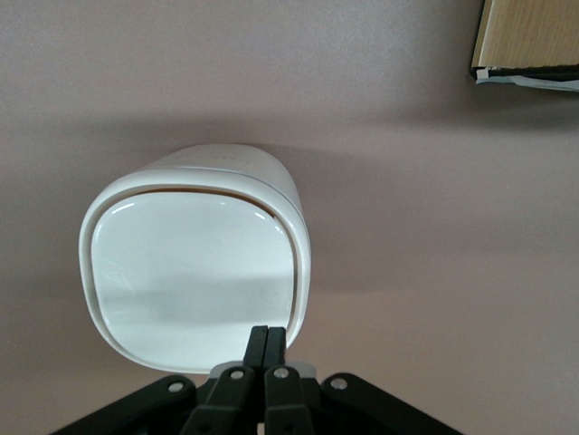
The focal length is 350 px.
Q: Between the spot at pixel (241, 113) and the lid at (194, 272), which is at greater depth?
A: The spot at pixel (241, 113).
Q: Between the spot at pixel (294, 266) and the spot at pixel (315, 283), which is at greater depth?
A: The spot at pixel (315, 283).
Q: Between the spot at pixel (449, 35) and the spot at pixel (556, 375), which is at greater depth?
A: The spot at pixel (556, 375).
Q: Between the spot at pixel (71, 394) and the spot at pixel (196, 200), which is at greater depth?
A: The spot at pixel (71, 394).
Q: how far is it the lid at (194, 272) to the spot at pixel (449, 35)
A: 26.4cm.
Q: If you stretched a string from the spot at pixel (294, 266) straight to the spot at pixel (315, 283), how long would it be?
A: 16.7cm.
